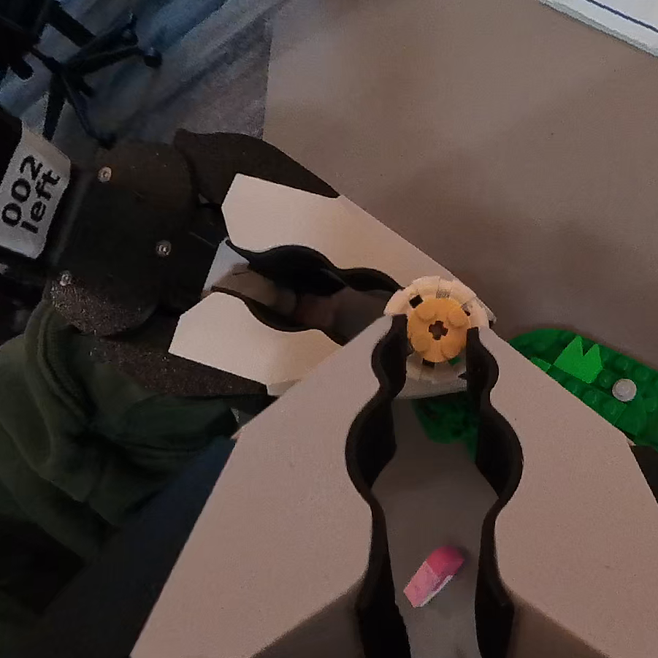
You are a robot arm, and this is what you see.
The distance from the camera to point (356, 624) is 6.8 centimetres.
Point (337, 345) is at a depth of 18.5 centimetres.
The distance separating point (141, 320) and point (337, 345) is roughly 7.2 centimetres.
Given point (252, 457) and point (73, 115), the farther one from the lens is point (73, 115).
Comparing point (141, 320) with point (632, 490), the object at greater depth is point (141, 320).
